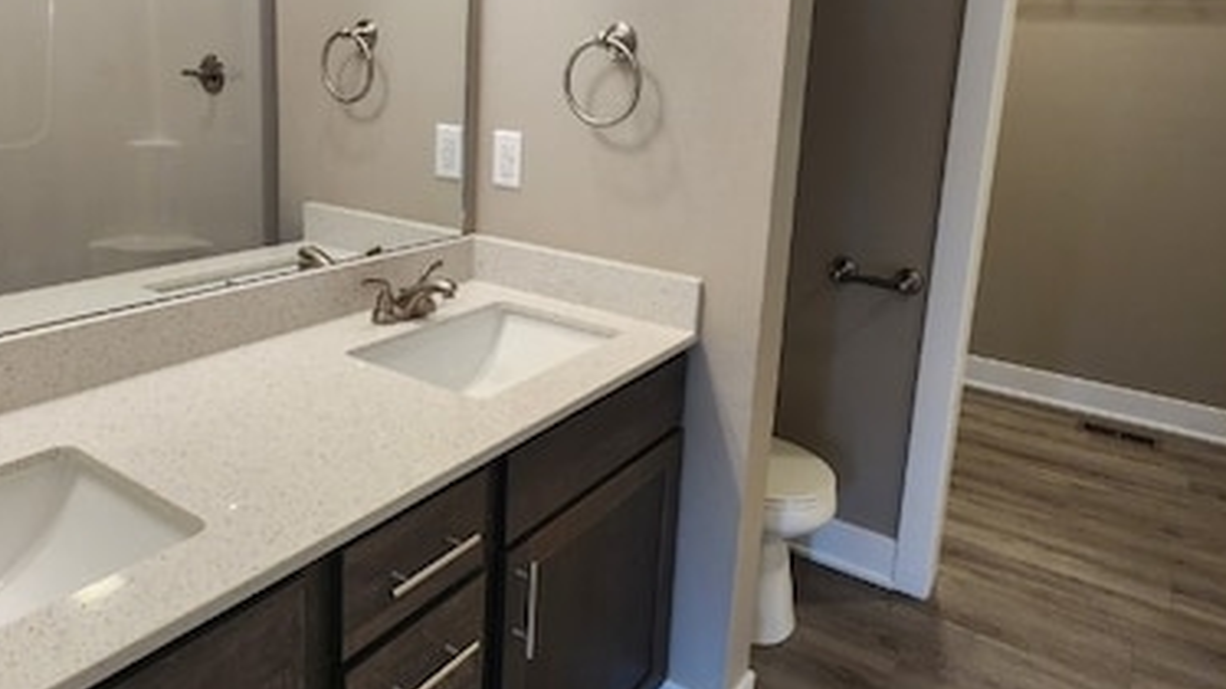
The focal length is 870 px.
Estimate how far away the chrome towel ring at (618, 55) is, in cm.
167.4
